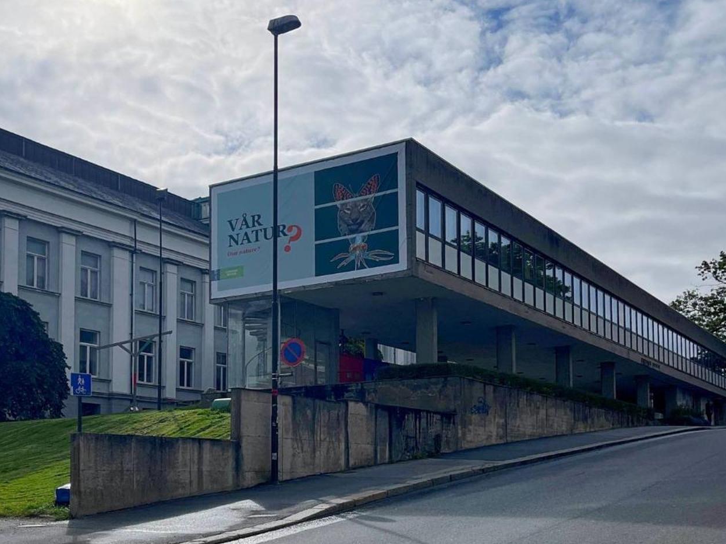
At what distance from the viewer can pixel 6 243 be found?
166 feet

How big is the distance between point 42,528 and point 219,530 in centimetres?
253

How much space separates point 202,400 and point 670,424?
2909 centimetres

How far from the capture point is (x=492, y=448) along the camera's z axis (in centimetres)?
3039

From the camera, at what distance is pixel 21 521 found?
1633cm

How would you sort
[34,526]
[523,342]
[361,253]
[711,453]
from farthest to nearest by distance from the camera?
[523,342], [361,253], [711,453], [34,526]

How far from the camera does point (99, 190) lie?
61.0 m

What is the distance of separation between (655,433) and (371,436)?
54.2 ft

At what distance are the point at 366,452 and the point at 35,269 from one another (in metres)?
32.1

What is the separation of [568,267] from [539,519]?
35451 millimetres

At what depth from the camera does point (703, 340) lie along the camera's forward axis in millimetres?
79640

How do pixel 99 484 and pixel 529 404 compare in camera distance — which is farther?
pixel 529 404

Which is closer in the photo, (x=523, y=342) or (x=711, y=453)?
(x=711, y=453)

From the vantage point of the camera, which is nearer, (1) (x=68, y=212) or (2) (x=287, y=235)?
(2) (x=287, y=235)

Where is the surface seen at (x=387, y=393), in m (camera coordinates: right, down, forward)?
(0.69, 3.45, 32.73)

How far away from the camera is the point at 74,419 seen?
35684 millimetres

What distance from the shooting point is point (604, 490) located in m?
18.4

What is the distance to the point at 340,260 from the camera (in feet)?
114

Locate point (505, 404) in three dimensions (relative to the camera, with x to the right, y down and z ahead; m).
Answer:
(4.28, 3.98, 34.87)

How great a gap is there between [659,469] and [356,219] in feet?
48.7

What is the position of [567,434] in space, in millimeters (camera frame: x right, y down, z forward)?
(7064, 5619, 40175)

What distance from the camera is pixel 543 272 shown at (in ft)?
151

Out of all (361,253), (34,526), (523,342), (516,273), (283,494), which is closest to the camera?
(34,526)
